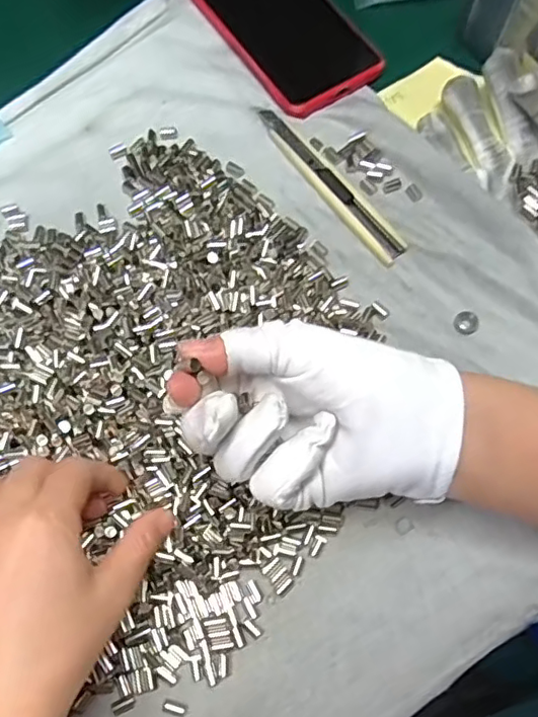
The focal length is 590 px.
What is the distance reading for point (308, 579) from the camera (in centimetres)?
29.1

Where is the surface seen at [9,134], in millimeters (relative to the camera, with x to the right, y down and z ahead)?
(-169, -143, 401)

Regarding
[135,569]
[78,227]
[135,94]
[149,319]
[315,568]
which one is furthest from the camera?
[135,94]

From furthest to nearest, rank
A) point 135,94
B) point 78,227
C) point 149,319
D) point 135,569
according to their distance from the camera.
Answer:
point 135,94 → point 78,227 → point 149,319 → point 135,569

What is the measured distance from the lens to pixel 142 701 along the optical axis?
263mm

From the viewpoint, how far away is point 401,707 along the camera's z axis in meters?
0.265

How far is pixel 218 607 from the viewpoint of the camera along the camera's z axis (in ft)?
0.929

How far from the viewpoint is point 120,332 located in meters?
0.333

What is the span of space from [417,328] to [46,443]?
0.221 meters

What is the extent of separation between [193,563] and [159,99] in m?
0.304

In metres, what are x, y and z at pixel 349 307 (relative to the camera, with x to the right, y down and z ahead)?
(0.047, -0.028, 0.357)

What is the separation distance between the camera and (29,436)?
307 millimetres

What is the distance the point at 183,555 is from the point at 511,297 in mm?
238

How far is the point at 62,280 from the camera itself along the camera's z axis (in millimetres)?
344

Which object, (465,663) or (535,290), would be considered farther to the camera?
(535,290)

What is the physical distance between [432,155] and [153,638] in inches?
12.89

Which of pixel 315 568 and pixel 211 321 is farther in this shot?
pixel 211 321

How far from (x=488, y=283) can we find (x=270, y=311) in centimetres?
13.2

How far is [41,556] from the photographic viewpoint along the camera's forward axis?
8.61 inches

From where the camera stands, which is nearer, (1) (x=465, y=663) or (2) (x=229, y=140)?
(1) (x=465, y=663)

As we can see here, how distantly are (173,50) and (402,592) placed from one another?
0.381 metres

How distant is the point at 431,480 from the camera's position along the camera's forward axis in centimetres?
25.9

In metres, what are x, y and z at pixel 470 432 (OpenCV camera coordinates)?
(0.086, 0.033, 0.254)
